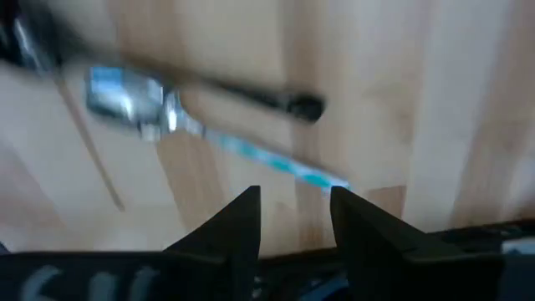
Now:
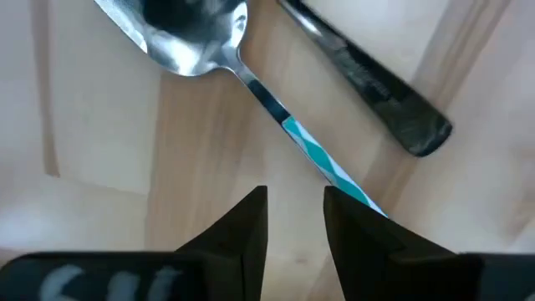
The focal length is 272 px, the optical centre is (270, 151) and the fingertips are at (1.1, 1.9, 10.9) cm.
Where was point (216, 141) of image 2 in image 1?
[198, 164]
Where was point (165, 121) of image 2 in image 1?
[167, 164]
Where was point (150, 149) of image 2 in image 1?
[165, 179]
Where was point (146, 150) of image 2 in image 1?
[164, 180]
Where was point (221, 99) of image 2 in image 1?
[190, 142]
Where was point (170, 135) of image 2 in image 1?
[173, 170]
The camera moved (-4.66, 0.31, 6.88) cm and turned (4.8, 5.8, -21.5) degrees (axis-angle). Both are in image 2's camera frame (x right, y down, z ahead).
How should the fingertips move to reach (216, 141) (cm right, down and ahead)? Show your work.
In image 1: (198, 164)
Lens distortion: small
With the camera's turn undone = (198, 164) rotated by (-4.8, -5.8, 21.5) degrees = (164, 154)
Shift in x = 164 - 216 = -52 px
Pixels from centre = 164 - 270 = -106 px
Depth = (focal length * move right - pixels from centre * move ahead) / shift = (272 * (-4.66) - (-106) * 6.88) / (-52) = (-1267.52 - (-729.28)) / (-52) = -538.24 / (-52) = 10.4 cm
Right of the camera = (x - centre x) * depth / focal length = (216 - 270) * 10.4 / 272 = -2.1 cm
Down from the camera = (y - centre y) * depth / focal length = (141 - 151) * 10.4 / 272 = -0.4 cm
Offset = (right, down, depth) - fingertips = (-2.1, -0.4, 10.4) - (1.1, 1.9, 10.9) = (-3.2, -2.3, -0.5) cm
Between the fingers? no
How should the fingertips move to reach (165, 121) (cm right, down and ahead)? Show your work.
In image 1: (167, 164)
Lens distortion: small
With the camera's turn undone = (167, 164) rotated by (-4.8, -5.8, 21.5) degrees = (133, 142)
Shift in x = 133 - 165 = -32 px
Pixels from centre = 133 - 270 = -137 px
Depth = (focal length * move right - pixels from centre * move ahead) / shift = (272 * (-4.66) - (-137) * 6.88) / (-32) = (-1267.52 - (-942.56)) / (-32) = -324.96 / (-32) = 10.2 cm
Right of the camera = (x - centre x) * depth / focal length = (165 - 270) * 10.2 / 272 = -3.9 cm
Down from the camera = (y - centre y) * depth / focal length = (121 - 151) * 10.2 / 272 = -1.1 cm
Offset = (right, down, depth) - fingertips = (-3.9, -1.1, 10.2) - (1.1, 1.9, 10.9) = (-5.0, -3.0, -0.7) cm
Between the fingers? no
